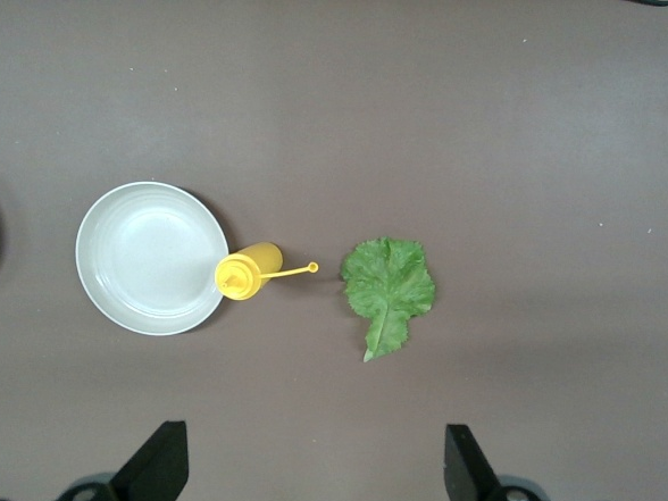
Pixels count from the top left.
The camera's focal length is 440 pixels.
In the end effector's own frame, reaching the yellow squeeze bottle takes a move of 85 mm to the left, 30 mm up and 272 mm forward.
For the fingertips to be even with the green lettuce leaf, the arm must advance 409 mm.
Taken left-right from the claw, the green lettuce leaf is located 66 mm to the right.
